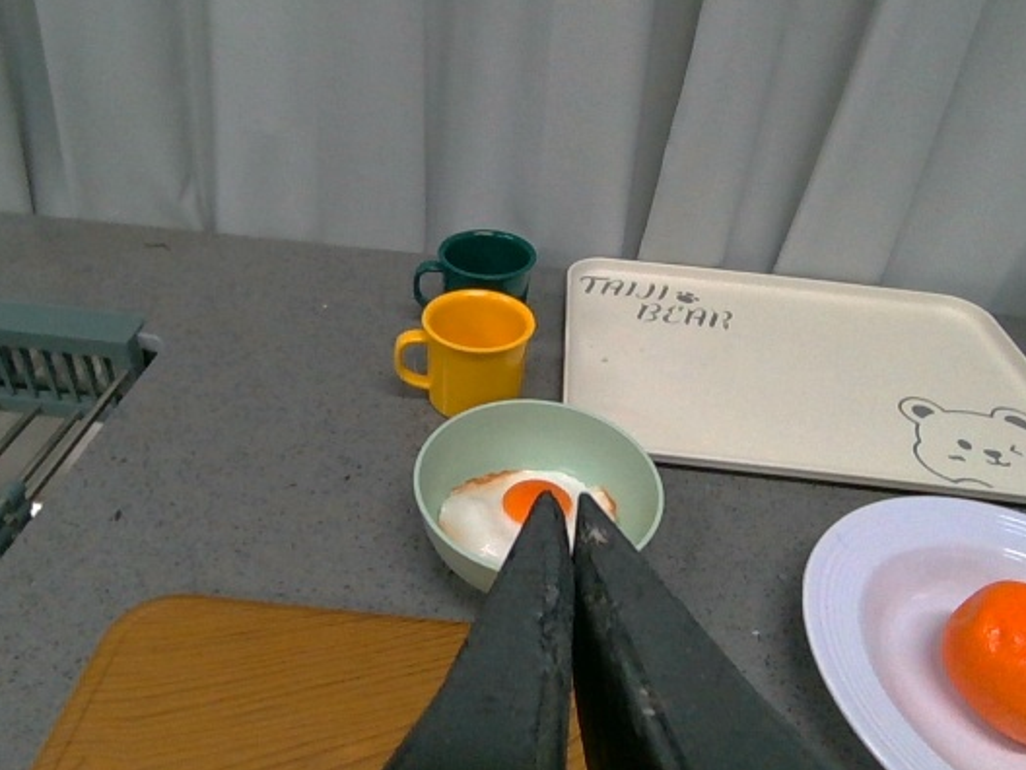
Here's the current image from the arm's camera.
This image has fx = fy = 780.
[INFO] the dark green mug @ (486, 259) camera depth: 63.7 cm
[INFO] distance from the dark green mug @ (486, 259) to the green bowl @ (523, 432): 20.7 cm
